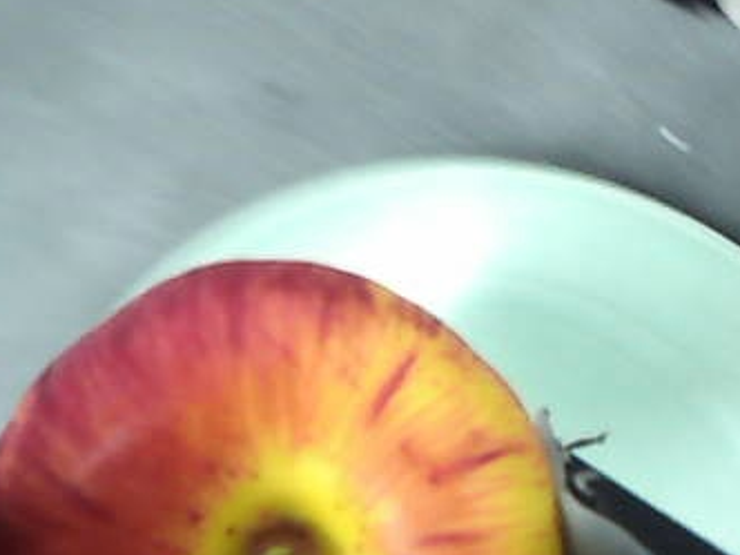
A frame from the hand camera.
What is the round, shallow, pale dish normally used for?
It is normally used for holding or serving food.

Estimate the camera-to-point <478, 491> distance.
11.0 centimeters

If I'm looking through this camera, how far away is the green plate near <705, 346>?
24.7 centimeters

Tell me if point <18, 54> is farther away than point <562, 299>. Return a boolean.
true

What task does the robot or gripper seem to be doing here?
Handling fruit at a plate

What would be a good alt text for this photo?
A close-up of a red and yellow apple in front of a pale green plate on a grey surface.

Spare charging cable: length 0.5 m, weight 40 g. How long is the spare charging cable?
0.5 m

